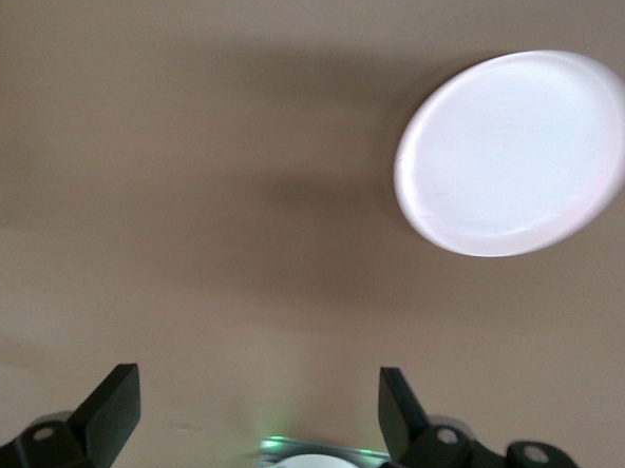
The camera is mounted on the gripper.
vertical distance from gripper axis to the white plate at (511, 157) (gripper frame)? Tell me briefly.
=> The white plate at (511, 157) is 9.9 centimeters up.
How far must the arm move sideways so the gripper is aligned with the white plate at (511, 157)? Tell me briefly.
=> About 21.1 centimeters right.
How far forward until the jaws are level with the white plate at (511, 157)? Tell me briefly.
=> 20.9 centimeters more.
